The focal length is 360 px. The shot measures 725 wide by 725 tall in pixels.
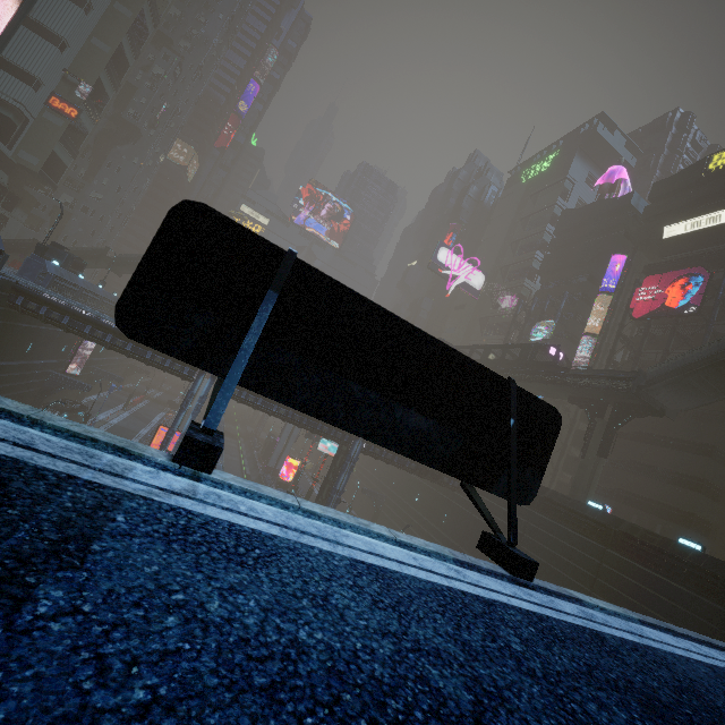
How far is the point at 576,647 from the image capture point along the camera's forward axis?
3.41 meters

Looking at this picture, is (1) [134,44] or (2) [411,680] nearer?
(2) [411,680]

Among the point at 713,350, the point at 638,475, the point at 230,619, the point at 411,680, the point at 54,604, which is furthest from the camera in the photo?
the point at 638,475

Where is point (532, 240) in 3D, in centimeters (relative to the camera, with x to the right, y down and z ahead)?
(3380, -2415, 7188)

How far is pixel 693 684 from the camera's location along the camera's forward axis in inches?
152

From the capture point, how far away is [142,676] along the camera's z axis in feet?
4.20

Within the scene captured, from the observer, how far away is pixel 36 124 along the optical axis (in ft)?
151

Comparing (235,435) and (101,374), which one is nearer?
(101,374)

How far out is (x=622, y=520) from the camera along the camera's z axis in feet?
79.6

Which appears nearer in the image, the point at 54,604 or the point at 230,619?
the point at 54,604

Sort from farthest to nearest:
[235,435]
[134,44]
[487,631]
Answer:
[235,435], [134,44], [487,631]

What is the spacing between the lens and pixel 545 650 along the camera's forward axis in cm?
303

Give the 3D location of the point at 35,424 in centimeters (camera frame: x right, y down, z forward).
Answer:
(-270, 51, 300)

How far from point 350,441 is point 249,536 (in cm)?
2943

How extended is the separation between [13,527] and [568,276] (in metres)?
62.6

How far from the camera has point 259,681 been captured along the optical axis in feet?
4.85

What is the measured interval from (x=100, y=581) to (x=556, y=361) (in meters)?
38.0

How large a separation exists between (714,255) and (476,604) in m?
48.0

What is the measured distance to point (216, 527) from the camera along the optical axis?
2598mm

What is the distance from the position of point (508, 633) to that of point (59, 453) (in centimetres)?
379

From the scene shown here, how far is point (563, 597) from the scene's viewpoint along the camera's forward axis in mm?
5164

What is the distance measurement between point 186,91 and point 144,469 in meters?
89.5

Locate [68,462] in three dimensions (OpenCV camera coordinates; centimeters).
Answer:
(-207, 71, 256)
